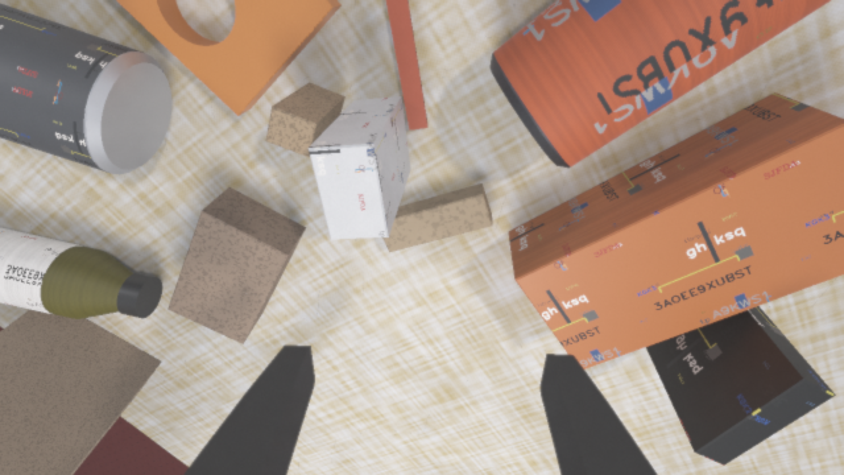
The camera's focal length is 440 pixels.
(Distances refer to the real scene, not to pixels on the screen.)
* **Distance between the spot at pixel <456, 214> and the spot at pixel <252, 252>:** 12.7 cm
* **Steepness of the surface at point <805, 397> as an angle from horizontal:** 0°
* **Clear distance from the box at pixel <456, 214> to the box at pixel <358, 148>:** 2.1 cm
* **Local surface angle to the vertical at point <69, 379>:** 0°
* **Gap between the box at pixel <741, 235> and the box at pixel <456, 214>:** 1.7 cm
